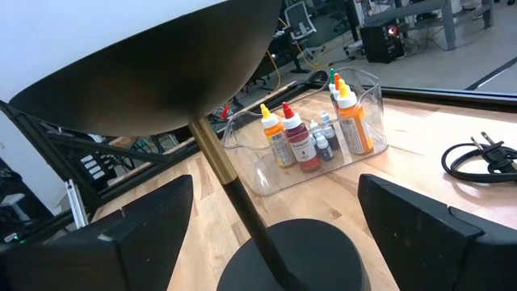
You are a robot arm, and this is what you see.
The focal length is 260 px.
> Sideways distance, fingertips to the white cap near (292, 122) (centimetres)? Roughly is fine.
4 right
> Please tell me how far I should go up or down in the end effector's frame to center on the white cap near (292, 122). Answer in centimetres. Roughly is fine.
6 down
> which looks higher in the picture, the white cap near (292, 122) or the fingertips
the white cap near (292, 122)
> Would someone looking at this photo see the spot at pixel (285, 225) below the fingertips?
yes
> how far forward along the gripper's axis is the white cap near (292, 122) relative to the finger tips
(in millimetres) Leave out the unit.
295
